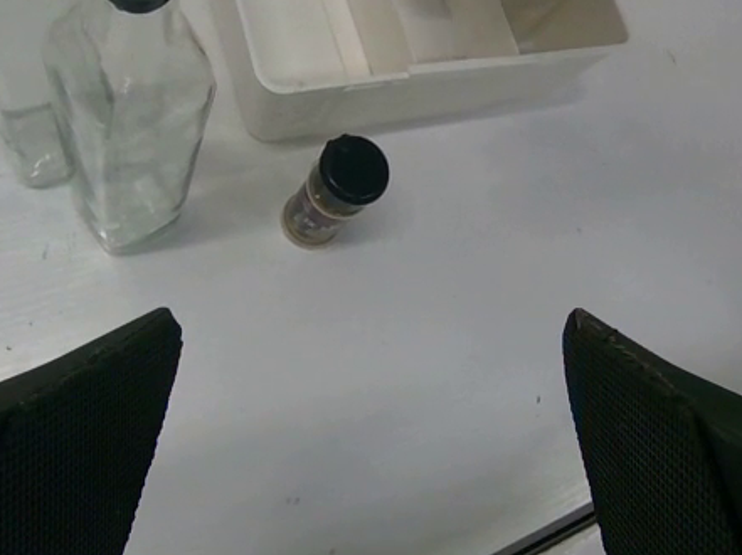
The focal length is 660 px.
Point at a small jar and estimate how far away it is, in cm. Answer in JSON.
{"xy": [347, 182], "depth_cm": 36.1}
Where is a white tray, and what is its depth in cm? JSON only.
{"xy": [344, 39], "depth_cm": 50.5}
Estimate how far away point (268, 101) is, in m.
0.394
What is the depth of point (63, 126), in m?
0.285
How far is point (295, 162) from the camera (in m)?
0.467
